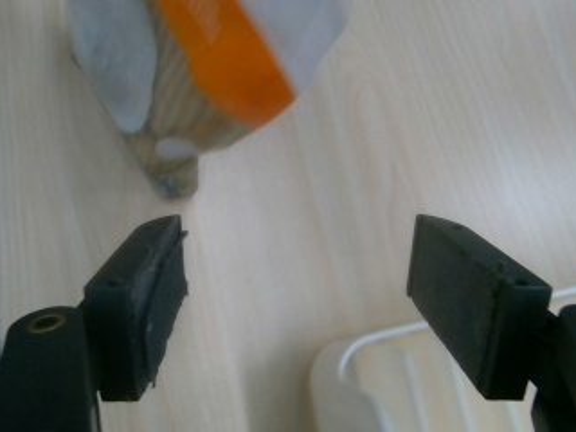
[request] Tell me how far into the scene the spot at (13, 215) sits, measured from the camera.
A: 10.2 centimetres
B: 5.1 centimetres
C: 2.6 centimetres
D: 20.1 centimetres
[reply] D: 20.1 centimetres
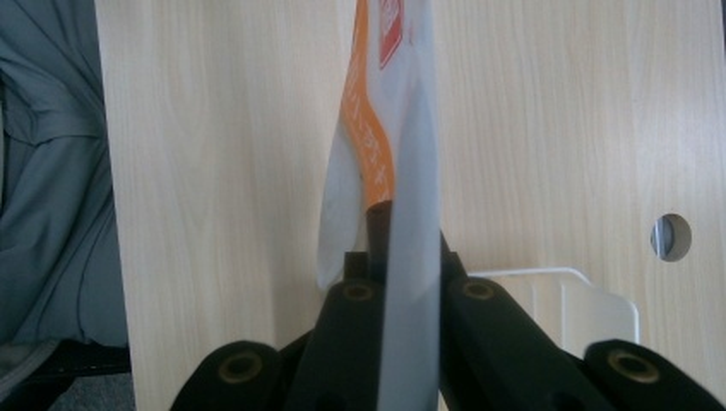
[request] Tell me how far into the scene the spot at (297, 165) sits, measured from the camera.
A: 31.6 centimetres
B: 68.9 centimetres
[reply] A: 31.6 centimetres
